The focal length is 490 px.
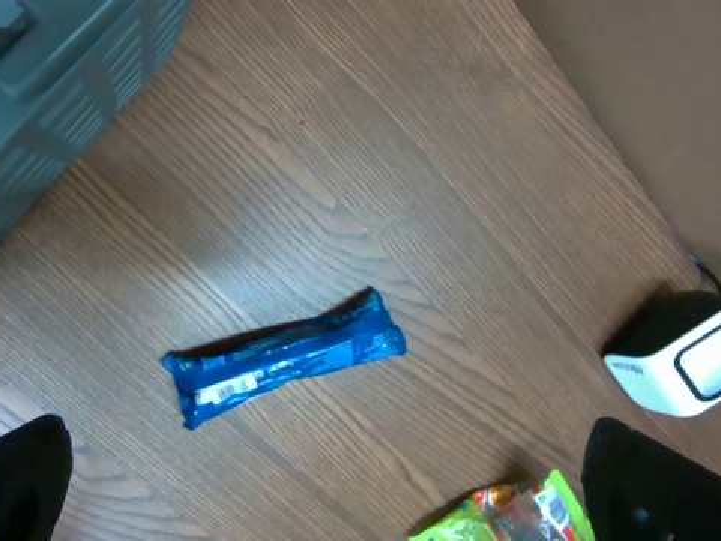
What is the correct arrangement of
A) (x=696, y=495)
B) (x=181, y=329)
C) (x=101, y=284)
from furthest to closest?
(x=181, y=329)
(x=101, y=284)
(x=696, y=495)

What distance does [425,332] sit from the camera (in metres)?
0.46

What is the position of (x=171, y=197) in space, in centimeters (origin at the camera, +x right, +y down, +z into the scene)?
(-14.9, -5.7, 37.4)

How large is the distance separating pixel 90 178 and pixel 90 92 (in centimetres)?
15.3

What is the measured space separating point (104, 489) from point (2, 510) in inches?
14.42

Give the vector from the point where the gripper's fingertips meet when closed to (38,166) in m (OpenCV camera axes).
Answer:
(-0.162, -0.089, 0.149)

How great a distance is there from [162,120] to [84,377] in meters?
0.21

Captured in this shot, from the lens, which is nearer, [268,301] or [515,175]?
[268,301]

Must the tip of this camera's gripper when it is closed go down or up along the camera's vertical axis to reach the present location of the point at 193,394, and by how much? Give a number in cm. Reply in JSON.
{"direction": "down", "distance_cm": 6.0}

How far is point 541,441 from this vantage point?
0.53m

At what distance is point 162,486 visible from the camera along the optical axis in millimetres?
392

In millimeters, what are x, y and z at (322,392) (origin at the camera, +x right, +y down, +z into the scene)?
(-35, 109, 433)

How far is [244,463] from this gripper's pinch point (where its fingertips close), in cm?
35.9

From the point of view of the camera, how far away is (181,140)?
37.2 cm

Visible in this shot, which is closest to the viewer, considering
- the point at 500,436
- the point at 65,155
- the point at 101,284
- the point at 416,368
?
the point at 65,155

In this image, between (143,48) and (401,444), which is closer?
(143,48)

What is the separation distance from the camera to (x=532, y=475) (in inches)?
20.70

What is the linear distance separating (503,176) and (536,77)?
0.10m

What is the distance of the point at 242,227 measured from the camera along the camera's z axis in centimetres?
39.5

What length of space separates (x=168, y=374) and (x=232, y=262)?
105 millimetres

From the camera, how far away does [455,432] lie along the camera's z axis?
487 mm

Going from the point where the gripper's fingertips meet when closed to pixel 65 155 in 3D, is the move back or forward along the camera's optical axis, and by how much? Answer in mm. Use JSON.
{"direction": "forward", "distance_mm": 193}

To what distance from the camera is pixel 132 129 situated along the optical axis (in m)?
0.36

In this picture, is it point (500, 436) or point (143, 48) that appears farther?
point (500, 436)

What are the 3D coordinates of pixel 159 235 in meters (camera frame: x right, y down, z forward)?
(-0.158, -0.028, 0.373)

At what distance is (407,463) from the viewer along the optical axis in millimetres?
471

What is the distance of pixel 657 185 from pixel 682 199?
2.7 centimetres
